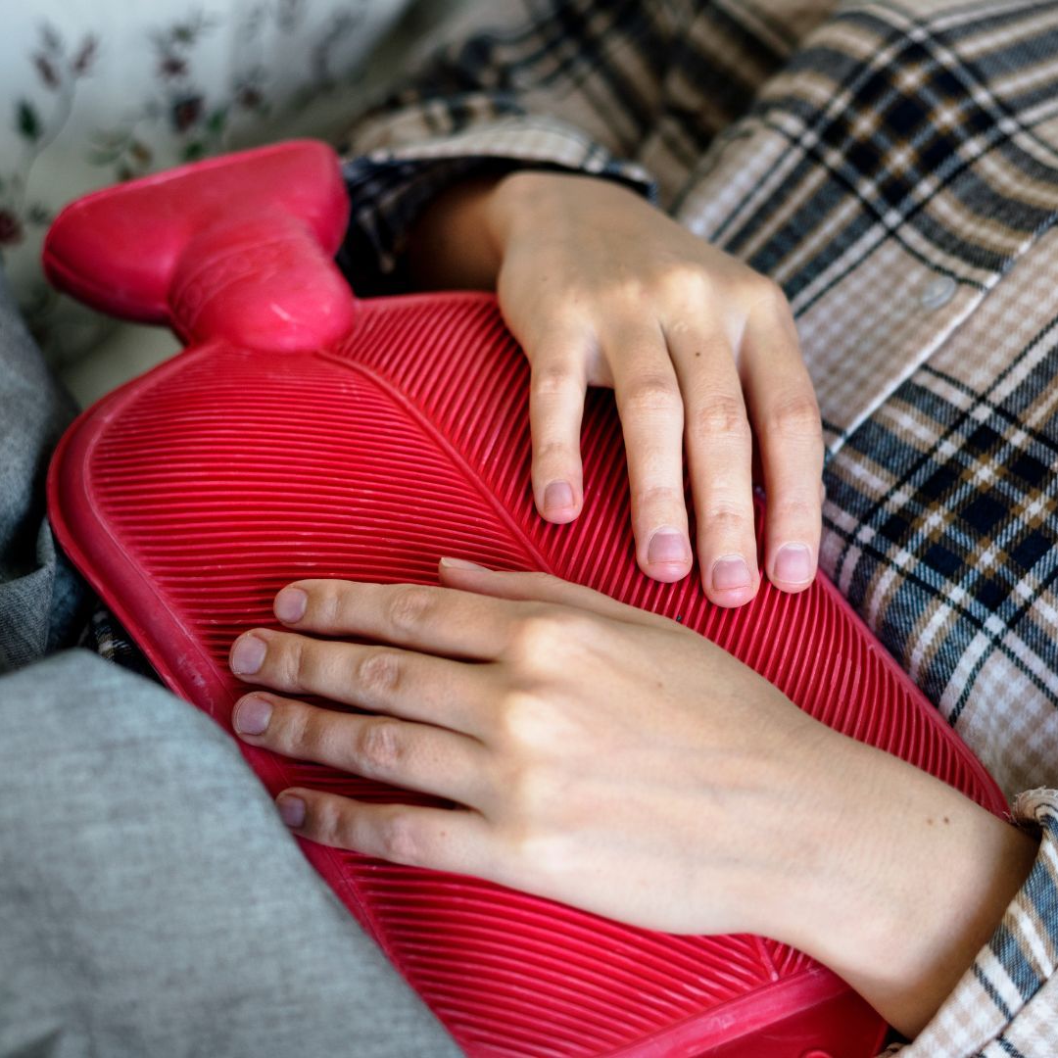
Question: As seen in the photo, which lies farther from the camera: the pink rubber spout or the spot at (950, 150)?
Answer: I think the spot at (950, 150).

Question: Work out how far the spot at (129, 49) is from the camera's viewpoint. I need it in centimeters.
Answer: Around 52.3 centimeters.

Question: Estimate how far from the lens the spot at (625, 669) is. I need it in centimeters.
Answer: Approximately 30.8 centimeters.

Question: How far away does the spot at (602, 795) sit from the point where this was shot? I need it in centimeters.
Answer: Somewhere near 29.8 centimeters.

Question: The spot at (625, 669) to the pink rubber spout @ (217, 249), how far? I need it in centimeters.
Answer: Around 16.2 centimeters.

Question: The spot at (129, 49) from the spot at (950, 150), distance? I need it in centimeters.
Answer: I'd say 27.8 centimeters.

